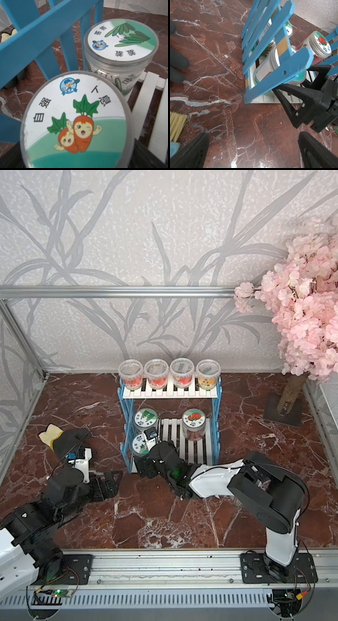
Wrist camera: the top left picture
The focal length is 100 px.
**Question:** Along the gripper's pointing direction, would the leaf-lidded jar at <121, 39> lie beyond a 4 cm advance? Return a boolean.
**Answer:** true

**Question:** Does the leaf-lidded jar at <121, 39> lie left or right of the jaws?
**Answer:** right

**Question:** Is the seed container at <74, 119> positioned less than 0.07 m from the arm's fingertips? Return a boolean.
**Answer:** true

